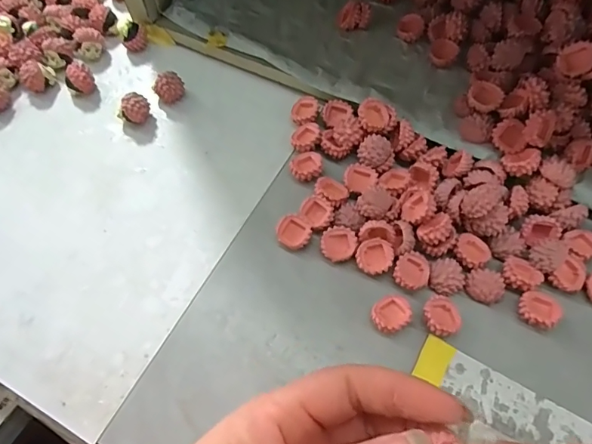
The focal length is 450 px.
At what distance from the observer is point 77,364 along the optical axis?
0.782 ft

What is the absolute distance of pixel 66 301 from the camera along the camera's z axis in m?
0.254

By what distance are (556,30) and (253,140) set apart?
7.74 inches

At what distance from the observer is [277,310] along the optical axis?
0.813 ft

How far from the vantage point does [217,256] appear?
10.36 inches

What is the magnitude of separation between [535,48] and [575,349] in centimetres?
18.3

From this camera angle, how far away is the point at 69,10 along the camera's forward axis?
0.344 meters

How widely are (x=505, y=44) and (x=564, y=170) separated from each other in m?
0.091

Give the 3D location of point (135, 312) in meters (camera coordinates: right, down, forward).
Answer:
(-0.088, 0.050, 0.248)

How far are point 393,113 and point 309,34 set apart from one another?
10.0 cm

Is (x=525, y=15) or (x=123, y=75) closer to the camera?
(x=525, y=15)

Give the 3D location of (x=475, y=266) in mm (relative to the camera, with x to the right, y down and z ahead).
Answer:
(98, 24, 247)

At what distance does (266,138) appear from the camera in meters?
0.299

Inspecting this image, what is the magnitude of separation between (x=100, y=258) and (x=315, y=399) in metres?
0.157

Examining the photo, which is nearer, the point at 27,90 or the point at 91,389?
the point at 91,389

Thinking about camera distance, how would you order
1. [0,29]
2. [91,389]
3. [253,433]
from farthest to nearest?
[0,29] → [91,389] → [253,433]

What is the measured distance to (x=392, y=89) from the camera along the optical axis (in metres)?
0.300

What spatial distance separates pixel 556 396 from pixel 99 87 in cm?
34.0

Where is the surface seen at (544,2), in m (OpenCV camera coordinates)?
(0.165, -0.145, 0.300)

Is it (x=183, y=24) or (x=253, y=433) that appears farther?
(x=183, y=24)

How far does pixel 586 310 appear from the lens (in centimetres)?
24.3

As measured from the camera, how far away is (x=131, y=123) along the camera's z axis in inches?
11.98

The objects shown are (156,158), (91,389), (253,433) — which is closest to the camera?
(253,433)
